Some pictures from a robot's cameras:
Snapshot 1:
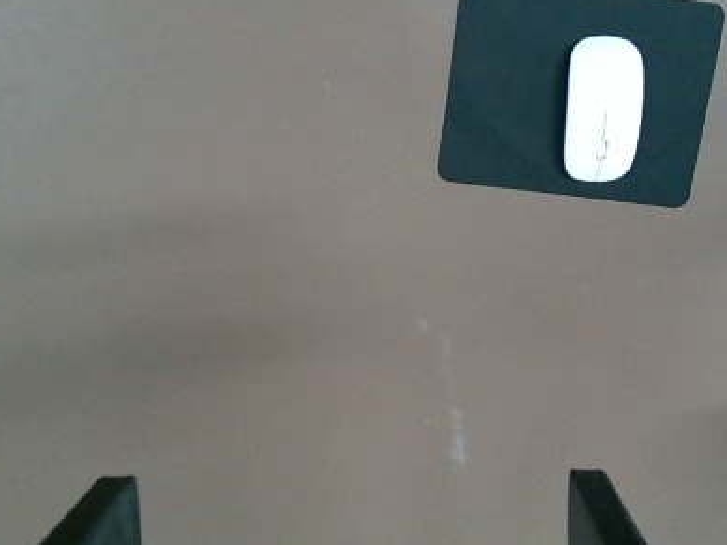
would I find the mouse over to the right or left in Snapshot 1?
right
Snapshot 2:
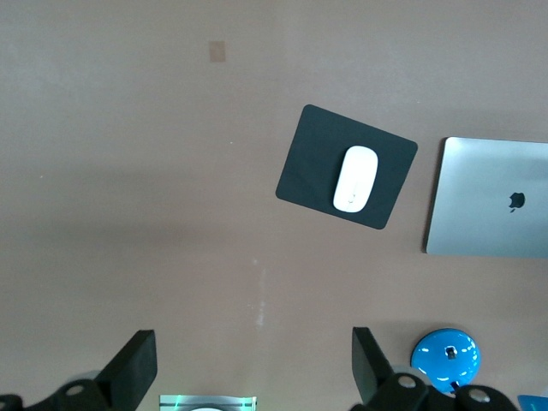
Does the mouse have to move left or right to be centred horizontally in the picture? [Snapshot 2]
left
